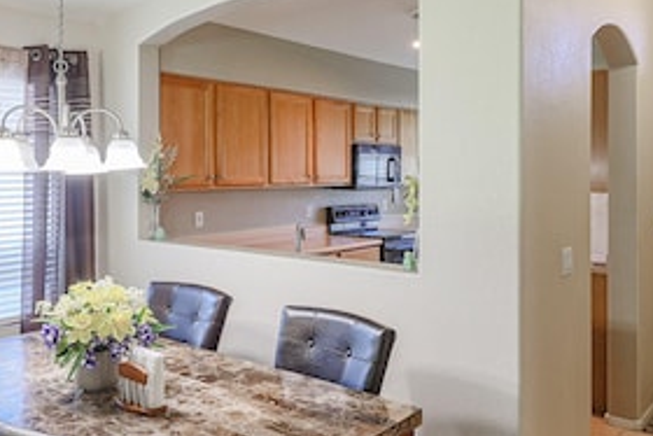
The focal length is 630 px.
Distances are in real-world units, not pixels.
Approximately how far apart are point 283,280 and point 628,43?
7.34 feet

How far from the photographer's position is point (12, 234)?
3939 mm

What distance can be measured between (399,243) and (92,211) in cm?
252

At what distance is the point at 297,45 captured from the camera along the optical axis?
212 inches

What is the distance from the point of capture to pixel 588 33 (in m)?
2.87

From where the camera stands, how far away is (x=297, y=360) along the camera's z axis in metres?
2.42

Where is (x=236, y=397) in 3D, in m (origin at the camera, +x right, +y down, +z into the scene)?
(-0.28, 0.56, 2.04)

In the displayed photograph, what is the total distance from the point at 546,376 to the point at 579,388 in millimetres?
426

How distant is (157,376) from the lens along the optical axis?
6.22ft

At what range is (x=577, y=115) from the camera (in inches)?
110

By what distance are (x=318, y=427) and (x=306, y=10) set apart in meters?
3.26

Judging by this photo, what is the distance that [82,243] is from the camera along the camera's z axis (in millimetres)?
4101

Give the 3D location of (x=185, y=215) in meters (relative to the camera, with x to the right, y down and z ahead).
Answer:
(-1.03, -0.03, 4.64)

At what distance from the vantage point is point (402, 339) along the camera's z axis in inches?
106

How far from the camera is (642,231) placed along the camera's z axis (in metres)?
3.64

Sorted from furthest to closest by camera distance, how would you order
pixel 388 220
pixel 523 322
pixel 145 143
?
1. pixel 388 220
2. pixel 145 143
3. pixel 523 322

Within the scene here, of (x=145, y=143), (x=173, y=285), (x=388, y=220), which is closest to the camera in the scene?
(x=173, y=285)

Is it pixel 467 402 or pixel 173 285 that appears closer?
pixel 467 402

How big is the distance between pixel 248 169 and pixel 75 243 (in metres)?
1.39

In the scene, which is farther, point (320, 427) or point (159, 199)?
point (159, 199)

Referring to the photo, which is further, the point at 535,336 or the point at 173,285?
the point at 173,285

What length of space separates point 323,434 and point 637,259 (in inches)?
103

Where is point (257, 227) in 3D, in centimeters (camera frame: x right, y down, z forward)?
(-57, 7, 524)
